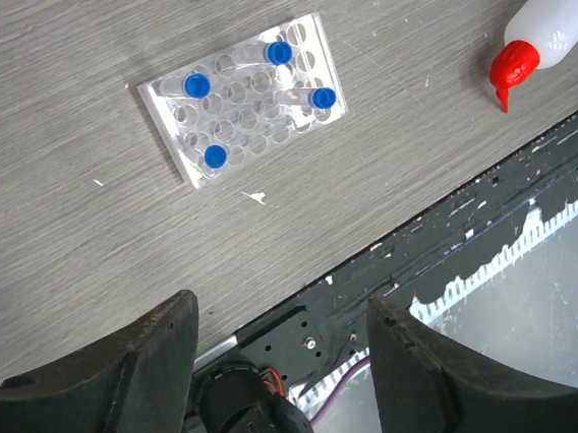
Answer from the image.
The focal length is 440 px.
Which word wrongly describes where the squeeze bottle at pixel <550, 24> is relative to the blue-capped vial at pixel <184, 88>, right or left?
left
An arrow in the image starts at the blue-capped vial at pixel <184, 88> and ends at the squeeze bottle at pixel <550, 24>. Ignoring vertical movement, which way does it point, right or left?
right
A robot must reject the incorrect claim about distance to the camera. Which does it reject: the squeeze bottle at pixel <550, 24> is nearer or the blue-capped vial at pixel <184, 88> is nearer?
the squeeze bottle is nearer
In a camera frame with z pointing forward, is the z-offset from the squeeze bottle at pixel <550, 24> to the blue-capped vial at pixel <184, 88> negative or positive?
negative
